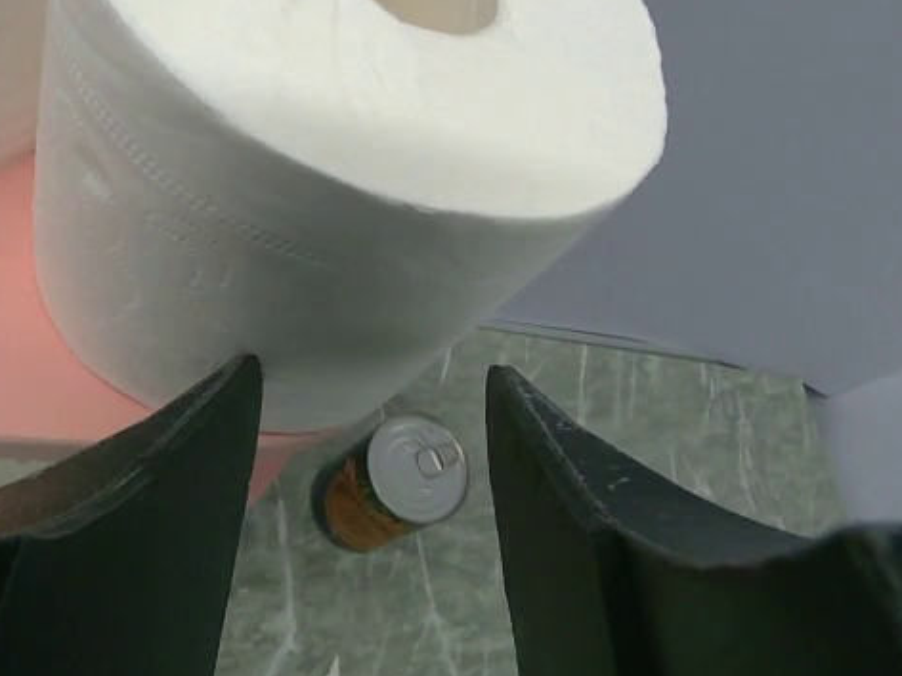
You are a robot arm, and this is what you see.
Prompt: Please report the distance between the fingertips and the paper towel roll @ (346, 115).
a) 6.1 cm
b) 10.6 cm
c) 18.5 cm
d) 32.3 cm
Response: a

